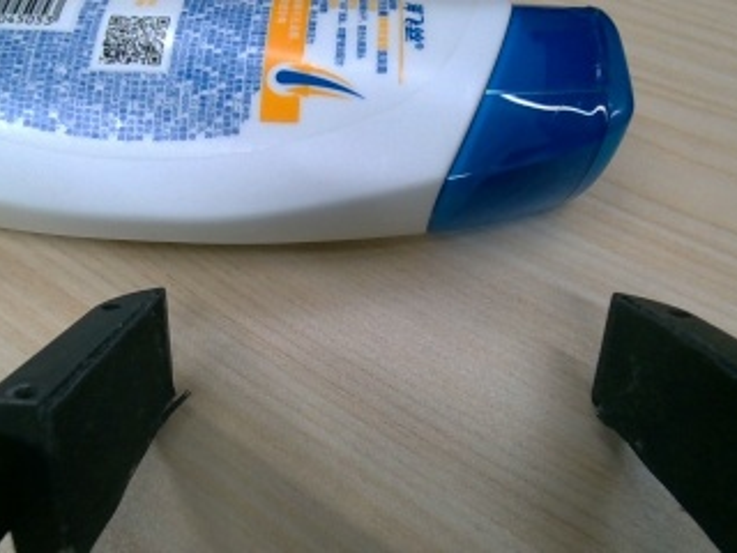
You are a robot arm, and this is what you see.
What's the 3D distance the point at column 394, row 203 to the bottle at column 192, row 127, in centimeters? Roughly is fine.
about 4 centimeters
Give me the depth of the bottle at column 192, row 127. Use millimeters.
about 91 millimeters
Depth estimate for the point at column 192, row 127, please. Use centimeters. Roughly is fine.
about 9 centimeters
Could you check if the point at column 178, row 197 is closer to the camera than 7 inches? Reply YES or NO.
YES
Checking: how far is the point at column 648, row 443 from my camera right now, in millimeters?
about 79 millimeters
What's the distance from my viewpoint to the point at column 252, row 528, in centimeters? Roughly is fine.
about 9 centimeters
